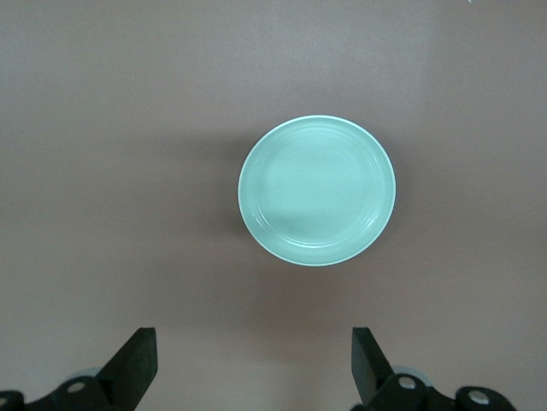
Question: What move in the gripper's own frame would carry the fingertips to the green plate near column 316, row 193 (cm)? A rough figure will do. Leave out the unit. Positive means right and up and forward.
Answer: 6, 6, 28

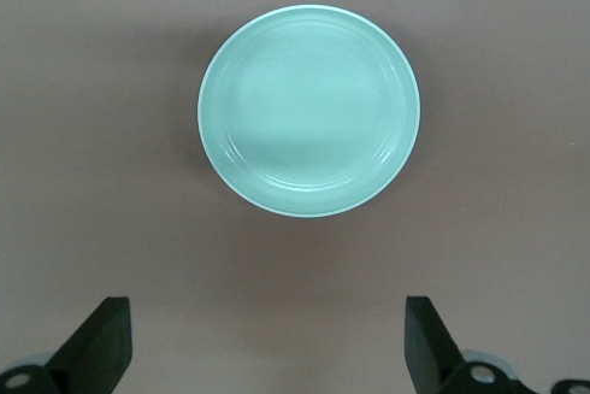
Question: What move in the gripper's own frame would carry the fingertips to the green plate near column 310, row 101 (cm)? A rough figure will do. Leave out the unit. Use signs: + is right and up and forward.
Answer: 2, 6, 28

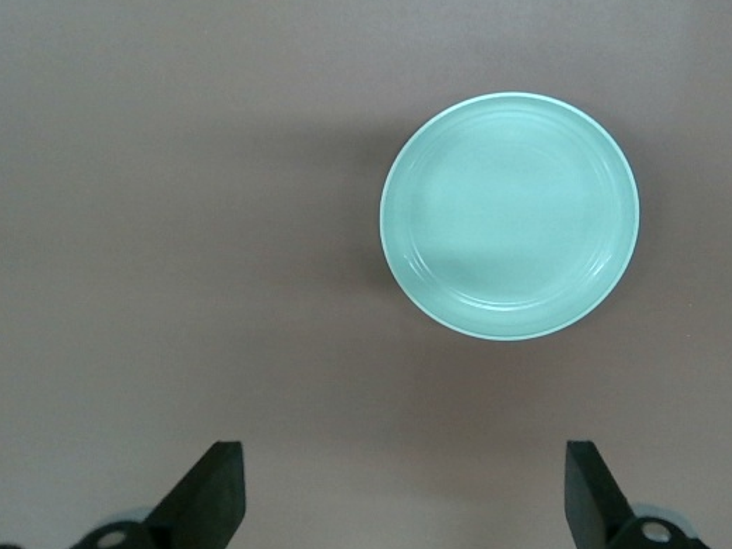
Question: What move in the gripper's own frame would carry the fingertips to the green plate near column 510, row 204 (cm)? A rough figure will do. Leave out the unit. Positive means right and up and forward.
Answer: 7, 7, 28

